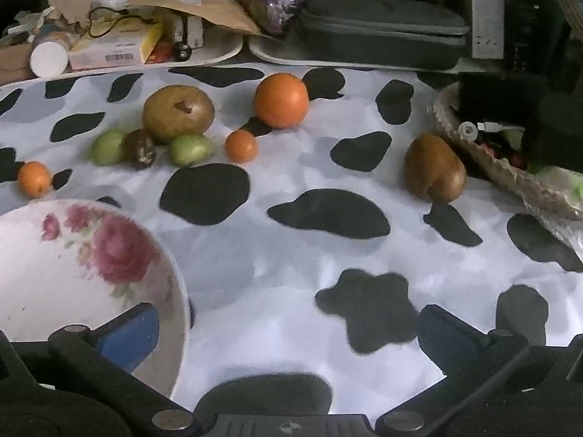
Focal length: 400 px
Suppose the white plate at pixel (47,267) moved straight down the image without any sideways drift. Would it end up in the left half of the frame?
Yes.

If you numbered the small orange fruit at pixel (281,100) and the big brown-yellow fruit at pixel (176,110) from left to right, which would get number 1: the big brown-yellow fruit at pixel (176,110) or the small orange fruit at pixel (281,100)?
The big brown-yellow fruit.

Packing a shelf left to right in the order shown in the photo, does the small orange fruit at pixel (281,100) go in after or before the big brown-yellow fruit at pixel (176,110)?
After.

